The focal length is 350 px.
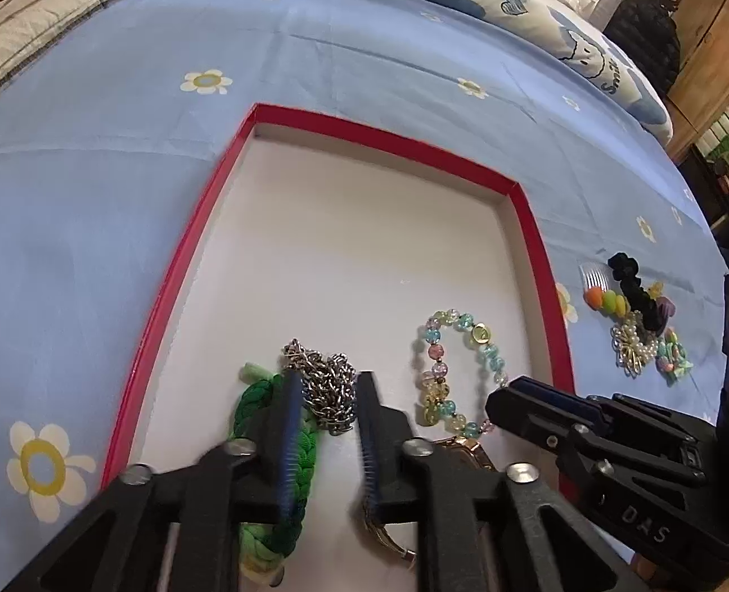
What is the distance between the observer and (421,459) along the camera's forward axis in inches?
2.97

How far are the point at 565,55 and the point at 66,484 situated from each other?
110.6 cm

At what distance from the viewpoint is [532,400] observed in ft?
0.452

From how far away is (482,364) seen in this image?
18.7 centimetres

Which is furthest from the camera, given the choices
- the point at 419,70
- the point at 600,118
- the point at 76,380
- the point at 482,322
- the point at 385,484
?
the point at 600,118

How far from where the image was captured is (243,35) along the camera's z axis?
0.292m

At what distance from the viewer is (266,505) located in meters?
0.064

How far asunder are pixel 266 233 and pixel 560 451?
0.180m

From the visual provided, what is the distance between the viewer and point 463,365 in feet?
0.599

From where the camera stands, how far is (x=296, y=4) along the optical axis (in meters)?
0.375

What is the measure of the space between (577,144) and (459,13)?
0.437 meters

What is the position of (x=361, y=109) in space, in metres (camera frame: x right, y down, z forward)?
(0.001, -0.164, 0.274)

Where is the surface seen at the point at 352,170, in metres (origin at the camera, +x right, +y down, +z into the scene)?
(-0.007, -0.087, 0.230)

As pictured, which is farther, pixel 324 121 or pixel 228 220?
pixel 324 121

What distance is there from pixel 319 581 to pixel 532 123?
0.502 meters

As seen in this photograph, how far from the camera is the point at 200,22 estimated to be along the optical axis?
29.1 centimetres

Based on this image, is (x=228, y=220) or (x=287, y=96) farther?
(x=287, y=96)

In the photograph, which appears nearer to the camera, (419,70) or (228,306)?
(228,306)

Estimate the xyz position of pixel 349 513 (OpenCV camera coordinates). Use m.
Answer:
(-0.004, 0.093, 0.128)

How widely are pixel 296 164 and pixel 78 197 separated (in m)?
0.147

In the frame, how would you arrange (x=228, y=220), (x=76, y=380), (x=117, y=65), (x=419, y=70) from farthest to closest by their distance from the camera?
(x=419, y=70) → (x=117, y=65) → (x=228, y=220) → (x=76, y=380)

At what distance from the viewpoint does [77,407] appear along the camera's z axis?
4.22 inches

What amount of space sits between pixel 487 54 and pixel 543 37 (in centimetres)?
33.5
